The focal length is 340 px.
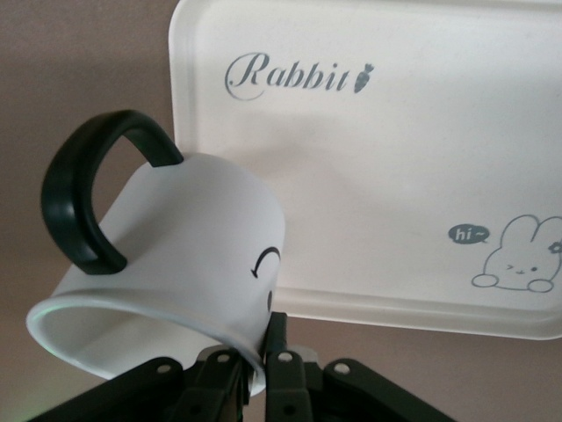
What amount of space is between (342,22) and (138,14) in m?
0.12

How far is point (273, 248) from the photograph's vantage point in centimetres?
15.4

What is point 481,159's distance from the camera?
21.3cm

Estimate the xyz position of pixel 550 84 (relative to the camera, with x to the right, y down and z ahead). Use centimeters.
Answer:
(15.1, -7.4, 19.2)

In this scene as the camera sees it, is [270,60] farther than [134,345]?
Yes

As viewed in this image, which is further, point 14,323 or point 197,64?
point 14,323

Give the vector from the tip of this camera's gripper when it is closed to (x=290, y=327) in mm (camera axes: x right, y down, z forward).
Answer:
(16, 33, 122)

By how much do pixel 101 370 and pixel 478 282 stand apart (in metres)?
0.25

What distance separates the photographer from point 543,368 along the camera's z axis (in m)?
0.29

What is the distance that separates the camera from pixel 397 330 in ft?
0.92

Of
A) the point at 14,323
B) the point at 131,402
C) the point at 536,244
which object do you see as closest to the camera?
the point at 131,402

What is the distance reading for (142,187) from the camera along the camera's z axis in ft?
0.46

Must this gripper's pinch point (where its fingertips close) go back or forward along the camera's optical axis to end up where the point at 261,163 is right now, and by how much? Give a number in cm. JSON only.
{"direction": "forward", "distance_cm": 6.0}

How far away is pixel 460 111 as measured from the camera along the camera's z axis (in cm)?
20.1

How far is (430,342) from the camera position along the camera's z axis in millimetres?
284

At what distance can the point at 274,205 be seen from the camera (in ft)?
0.54

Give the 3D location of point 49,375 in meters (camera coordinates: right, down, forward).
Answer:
(-0.236, 0.162, 0.340)

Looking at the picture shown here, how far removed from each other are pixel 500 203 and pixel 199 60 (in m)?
0.21

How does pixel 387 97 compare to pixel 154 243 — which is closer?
pixel 154 243

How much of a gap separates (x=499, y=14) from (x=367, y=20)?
6.9cm

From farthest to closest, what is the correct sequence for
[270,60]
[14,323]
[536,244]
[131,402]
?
[14,323] > [536,244] > [270,60] > [131,402]

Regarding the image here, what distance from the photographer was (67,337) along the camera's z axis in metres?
0.15

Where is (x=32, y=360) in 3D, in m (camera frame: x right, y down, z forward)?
(-0.247, 0.143, 0.331)

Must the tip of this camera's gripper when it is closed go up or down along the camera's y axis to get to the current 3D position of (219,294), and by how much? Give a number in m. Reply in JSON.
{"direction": "up", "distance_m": 0.035}

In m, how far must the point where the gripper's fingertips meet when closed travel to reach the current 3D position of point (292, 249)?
0.10

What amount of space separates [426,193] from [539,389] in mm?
226

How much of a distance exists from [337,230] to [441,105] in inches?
4.03
